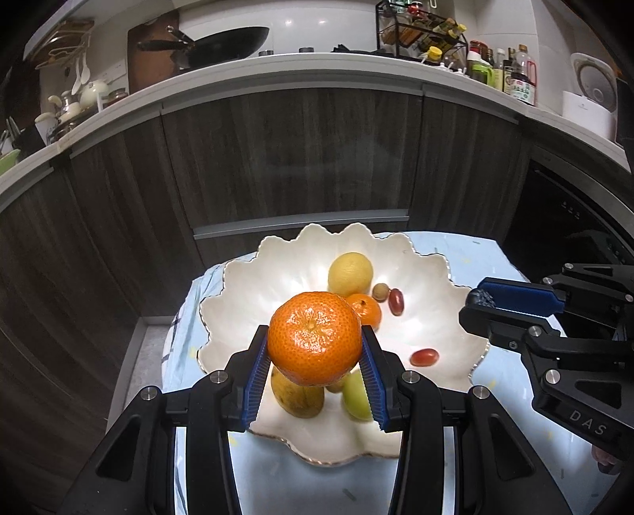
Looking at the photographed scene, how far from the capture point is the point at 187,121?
404 mm

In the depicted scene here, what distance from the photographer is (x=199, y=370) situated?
9.03 inches

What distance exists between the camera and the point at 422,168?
53.3 cm

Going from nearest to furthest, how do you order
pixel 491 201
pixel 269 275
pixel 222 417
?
pixel 222 417 < pixel 269 275 < pixel 491 201

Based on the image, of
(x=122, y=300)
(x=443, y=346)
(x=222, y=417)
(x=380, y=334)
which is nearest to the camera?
(x=222, y=417)

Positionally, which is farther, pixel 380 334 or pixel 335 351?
pixel 380 334

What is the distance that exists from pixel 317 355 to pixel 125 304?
943mm

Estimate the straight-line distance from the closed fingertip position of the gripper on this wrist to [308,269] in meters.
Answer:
0.20

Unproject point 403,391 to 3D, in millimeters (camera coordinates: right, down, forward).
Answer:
(30, 41, 71)

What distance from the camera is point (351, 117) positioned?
1.464 ft

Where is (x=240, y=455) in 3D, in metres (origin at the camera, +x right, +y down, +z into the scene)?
(-0.068, 0.171, 0.168)

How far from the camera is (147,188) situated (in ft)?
1.58

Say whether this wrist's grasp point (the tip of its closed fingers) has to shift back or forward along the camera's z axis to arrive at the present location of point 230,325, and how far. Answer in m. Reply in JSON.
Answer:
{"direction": "forward", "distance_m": 0.107}

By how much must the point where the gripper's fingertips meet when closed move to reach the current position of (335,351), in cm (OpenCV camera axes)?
(0.8, -0.2, -3.7)

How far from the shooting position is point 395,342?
259 mm

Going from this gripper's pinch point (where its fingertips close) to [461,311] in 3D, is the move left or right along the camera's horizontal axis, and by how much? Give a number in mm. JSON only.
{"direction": "right", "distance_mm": 82}

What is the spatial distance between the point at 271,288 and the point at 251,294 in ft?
0.09

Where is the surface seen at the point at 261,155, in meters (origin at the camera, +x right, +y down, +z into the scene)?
(-0.116, -0.250, 0.484)

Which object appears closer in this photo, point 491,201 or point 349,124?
point 349,124

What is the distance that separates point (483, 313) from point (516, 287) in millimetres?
31

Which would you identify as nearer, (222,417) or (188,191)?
(222,417)

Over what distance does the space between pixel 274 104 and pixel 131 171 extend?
15.25 inches

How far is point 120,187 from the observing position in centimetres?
46.2

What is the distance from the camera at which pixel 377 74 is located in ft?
1.23

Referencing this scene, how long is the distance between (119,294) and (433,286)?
0.94 m

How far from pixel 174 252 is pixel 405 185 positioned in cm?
66.0

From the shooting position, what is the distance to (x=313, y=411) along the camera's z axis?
18.2cm
